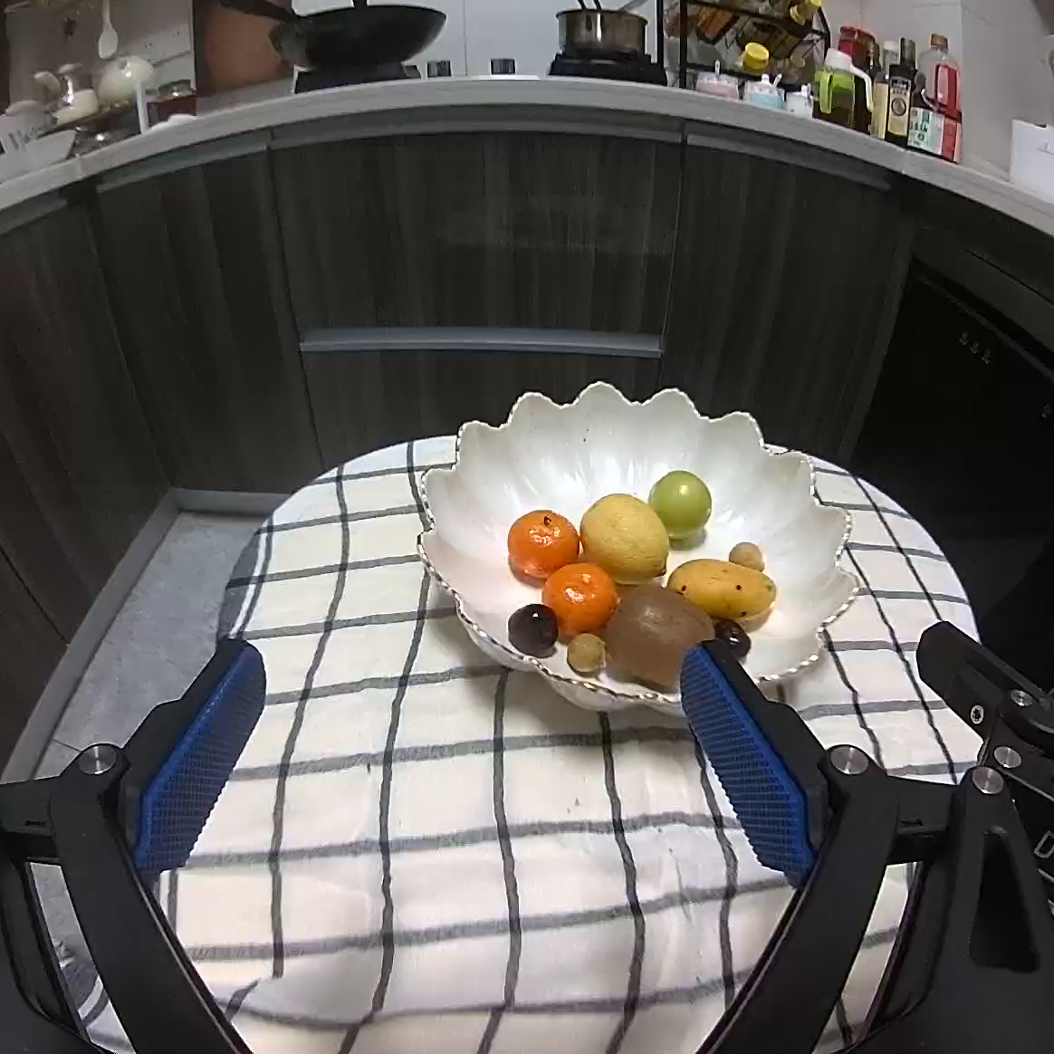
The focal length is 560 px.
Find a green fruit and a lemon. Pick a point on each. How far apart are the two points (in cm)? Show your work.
Green fruit: at (679, 501), depth ≈ 37.2 cm
Lemon: at (623, 535), depth ≈ 33.7 cm
Difference in the image plane ≈ 5.5 cm
Depth difference = 37.2 − 33.7 = 3.5 cm
Distance = √(difference in the image plane² + depth difference²) = √(5.5² + 3.5²) = 6.5 cm
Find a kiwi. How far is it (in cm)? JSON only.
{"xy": [657, 633], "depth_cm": 28.1}
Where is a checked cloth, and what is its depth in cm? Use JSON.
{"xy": [442, 782], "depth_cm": 26.9}
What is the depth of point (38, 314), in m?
0.668
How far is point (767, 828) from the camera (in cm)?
6.6
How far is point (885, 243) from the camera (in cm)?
65.0
